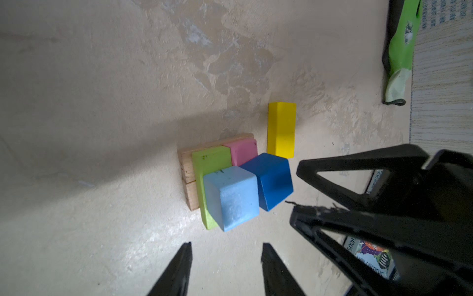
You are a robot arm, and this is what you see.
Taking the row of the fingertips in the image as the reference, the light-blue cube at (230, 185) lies above it.
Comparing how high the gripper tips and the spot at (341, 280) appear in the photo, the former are higher.
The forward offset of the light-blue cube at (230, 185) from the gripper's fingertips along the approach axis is 2.4 centimeters.
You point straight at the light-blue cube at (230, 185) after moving 0.3 centimeters right and 1.6 centimeters up.
